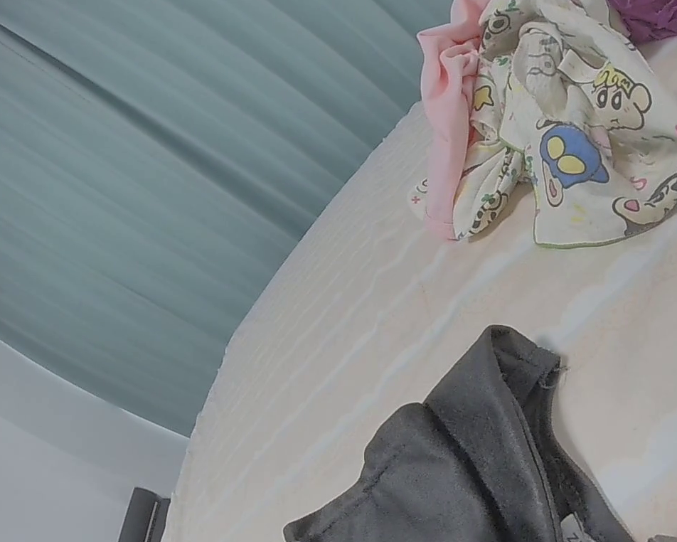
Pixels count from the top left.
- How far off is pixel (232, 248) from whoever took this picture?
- 1797 millimetres from the camera.
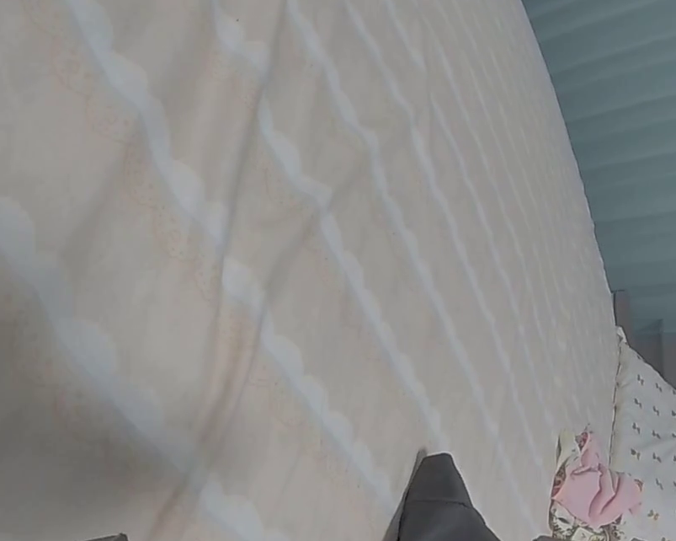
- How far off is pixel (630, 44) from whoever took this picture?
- 1185 millimetres from the camera.
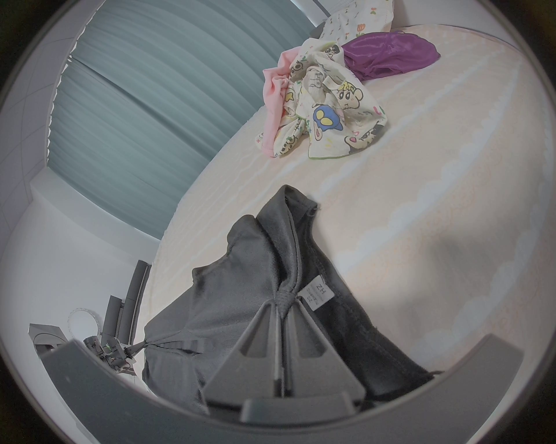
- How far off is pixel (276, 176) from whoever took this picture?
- 226 millimetres from the camera.
